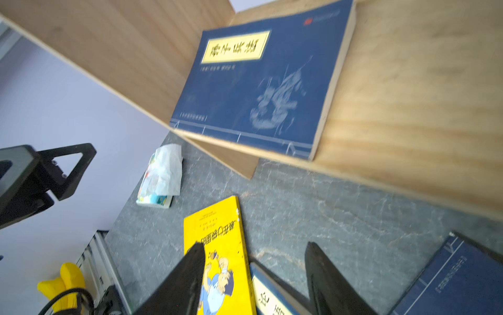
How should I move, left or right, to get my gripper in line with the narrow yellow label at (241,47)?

left

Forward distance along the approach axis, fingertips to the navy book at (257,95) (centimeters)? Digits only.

11

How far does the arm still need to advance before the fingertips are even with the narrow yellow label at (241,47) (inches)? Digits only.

6

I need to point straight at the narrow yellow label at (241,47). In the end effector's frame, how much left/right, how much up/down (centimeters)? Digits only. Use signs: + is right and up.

-1, 10

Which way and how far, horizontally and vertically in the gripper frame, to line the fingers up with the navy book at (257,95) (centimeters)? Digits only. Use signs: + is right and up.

1, 6

